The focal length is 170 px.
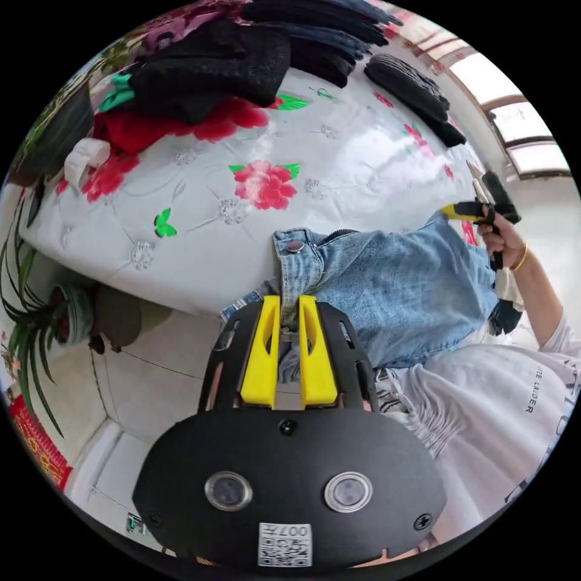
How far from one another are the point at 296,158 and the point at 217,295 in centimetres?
20.0

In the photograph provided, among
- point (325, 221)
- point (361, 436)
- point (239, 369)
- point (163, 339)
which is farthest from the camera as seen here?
point (163, 339)

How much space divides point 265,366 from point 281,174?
0.210 meters

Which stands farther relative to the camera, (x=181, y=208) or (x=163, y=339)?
(x=163, y=339)

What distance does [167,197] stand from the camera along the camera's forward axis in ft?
0.464

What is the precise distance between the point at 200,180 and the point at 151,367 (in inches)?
42.48

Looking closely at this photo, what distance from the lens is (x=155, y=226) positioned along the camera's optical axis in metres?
0.139

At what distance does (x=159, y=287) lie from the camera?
0.151 m

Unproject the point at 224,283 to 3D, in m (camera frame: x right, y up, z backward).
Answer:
(-0.070, 0.012, -0.165)

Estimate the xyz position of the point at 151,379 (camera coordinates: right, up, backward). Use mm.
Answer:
(-845, -501, -725)

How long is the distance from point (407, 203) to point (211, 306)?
0.370m

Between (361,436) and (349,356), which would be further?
(349,356)

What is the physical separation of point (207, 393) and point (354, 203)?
0.889ft

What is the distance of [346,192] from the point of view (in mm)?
216

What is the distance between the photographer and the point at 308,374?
69 mm

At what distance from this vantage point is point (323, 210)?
7.84 inches

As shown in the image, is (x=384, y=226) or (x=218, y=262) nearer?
(x=218, y=262)

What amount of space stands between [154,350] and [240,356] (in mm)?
1065

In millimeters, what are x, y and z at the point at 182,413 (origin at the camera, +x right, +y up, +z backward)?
(-691, -739, -768)

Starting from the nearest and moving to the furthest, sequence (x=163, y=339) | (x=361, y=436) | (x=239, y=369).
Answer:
(x=361, y=436) < (x=239, y=369) < (x=163, y=339)

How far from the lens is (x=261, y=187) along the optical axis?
0.565ft

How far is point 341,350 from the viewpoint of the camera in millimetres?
79

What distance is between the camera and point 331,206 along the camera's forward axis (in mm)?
204
